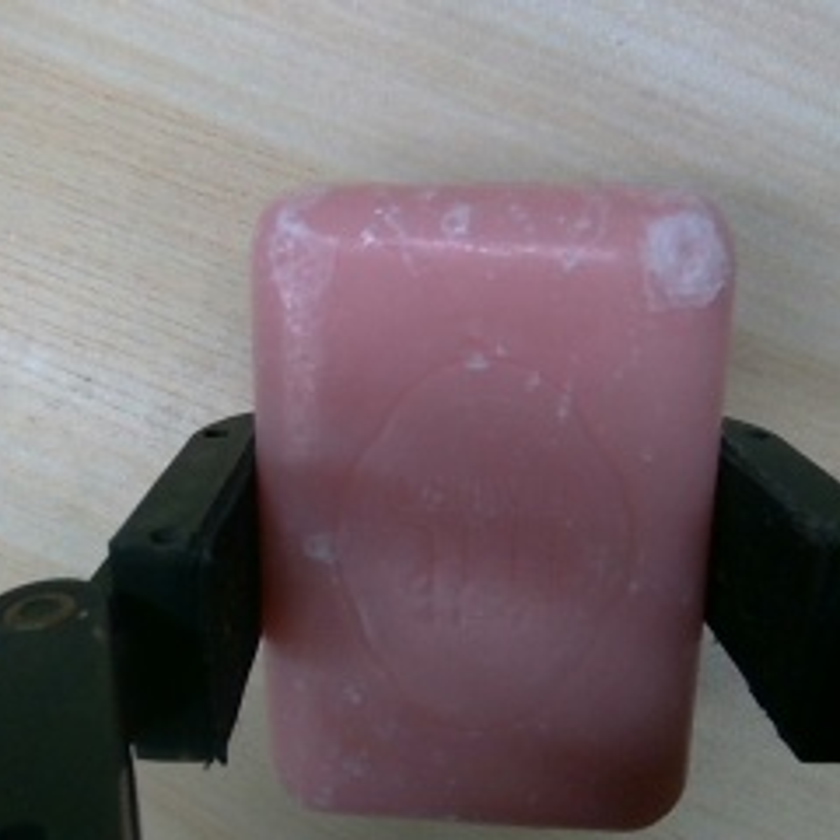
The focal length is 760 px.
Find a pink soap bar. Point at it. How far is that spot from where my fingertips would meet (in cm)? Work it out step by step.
Where the fingertips would meet: pixel (472, 463), depth ≈ 11.2 cm
Pink soap bar: pixel (491, 320), depth ≈ 7.4 cm
Ahead = object depth - fingertip depth = 7.4 - 11.2 = -3.8 cm
Right of the fingertips ≈ -0.1 cm
Down from the fingertips ≈ -1.6 cm
Total distance = √(ahead² + right² + down²) = √((-3.8)² + (-0.1)² + (-1.6)²) = 4.1 cm
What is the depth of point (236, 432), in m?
0.09
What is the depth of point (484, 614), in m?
0.08
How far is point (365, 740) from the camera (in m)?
0.08
